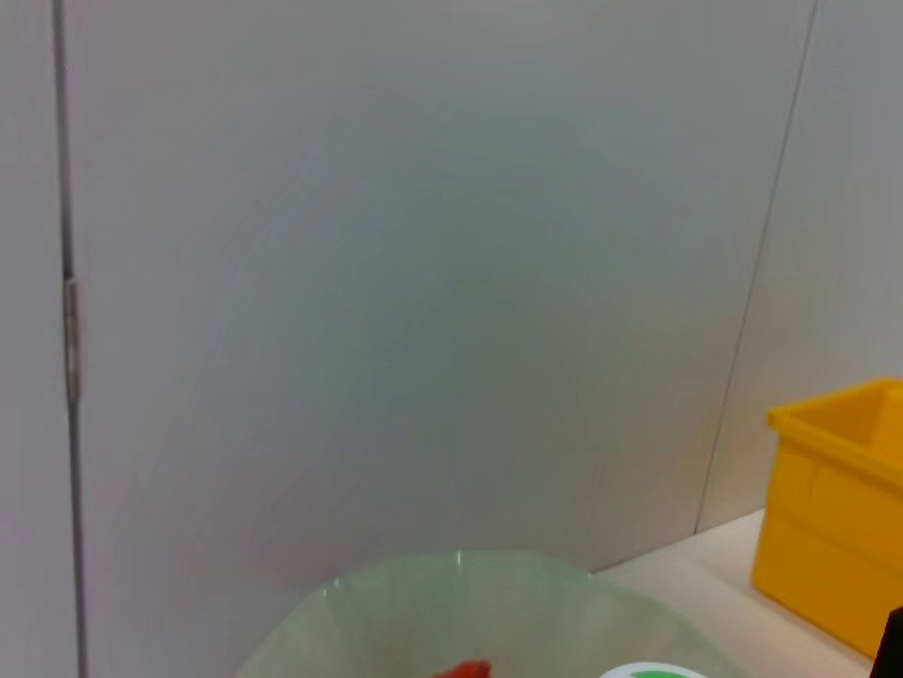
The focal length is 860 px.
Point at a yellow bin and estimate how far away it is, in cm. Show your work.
Location: (840, 495)
Opposite edges: (827, 394), (827, 633)
Size in pixels = 633 - 394 = 239 px
True size: about 13.9 cm
Depth = focal length * true size / size in pixels = 860 * 13.9 / 239 = 50.0 cm
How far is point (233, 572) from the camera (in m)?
0.369
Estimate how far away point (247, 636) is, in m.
0.385
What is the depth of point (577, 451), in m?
0.481
